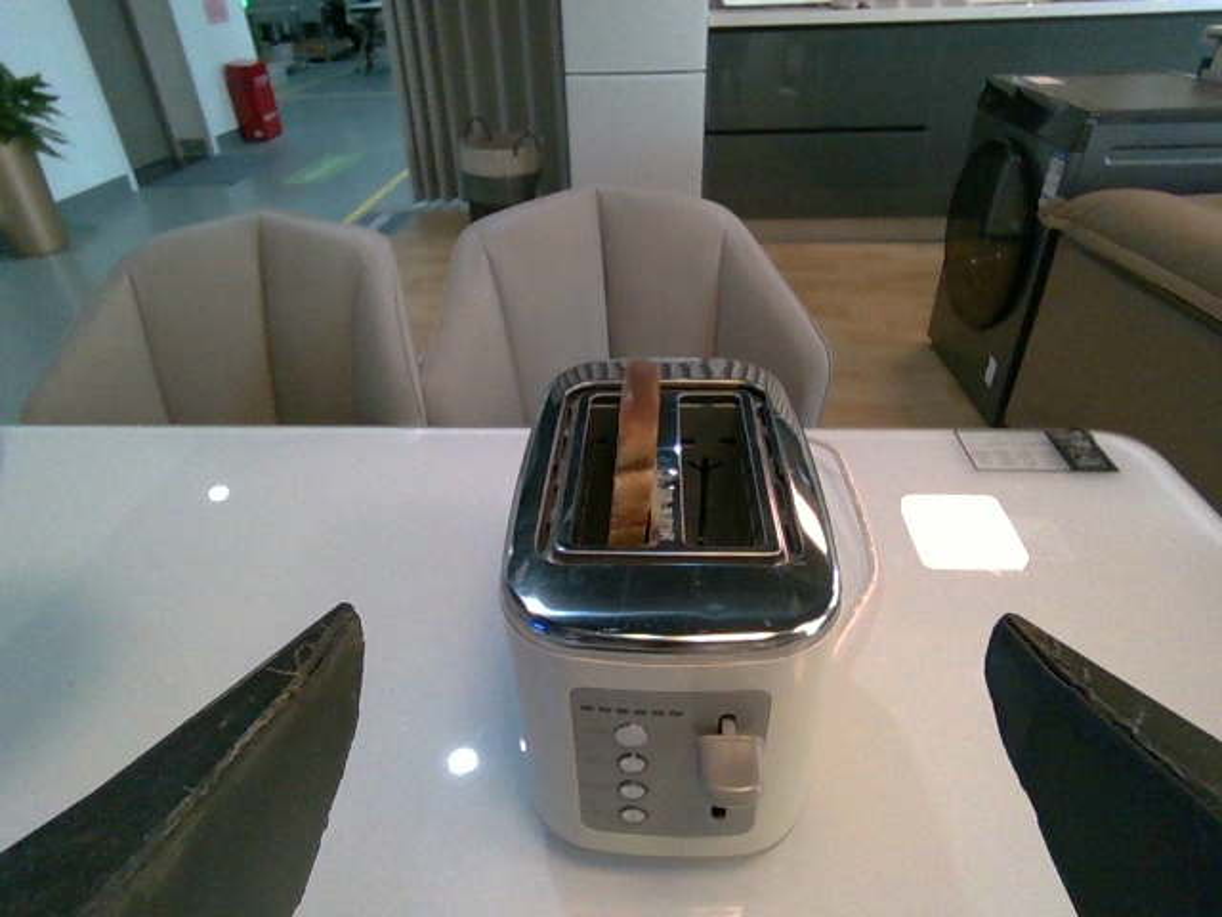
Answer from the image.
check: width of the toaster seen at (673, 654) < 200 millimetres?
yes
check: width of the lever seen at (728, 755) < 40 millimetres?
yes
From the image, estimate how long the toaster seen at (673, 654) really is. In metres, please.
0.287 metres
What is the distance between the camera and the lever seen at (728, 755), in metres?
0.328 metres
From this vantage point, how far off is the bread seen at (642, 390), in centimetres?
39.9 centimetres
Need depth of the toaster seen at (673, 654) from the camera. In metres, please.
0.304 metres
